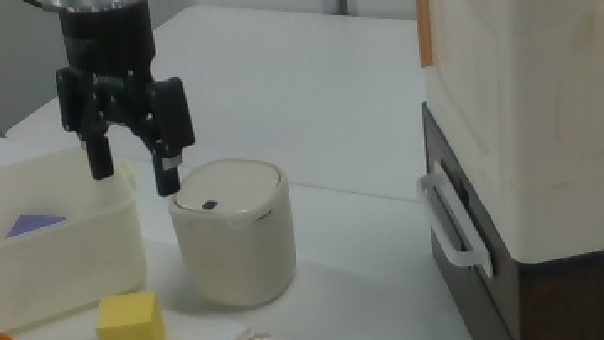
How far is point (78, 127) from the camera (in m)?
0.940
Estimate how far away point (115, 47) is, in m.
0.840
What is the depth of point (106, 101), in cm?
88.9
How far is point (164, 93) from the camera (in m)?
0.841
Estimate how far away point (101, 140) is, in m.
0.942
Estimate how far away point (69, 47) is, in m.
0.854
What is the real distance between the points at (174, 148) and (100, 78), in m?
0.098
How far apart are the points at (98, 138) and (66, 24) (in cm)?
12.9
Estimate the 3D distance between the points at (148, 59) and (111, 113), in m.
0.062
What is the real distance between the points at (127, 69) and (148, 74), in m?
0.019
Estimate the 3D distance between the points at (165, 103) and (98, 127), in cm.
12.4
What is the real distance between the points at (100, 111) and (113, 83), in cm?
3.9
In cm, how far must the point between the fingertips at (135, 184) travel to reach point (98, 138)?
5.8
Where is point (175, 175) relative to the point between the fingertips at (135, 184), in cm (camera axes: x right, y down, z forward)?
4.2, -0.5, -4.1
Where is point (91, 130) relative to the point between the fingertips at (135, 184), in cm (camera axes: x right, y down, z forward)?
-3.9, -4.8, -0.3
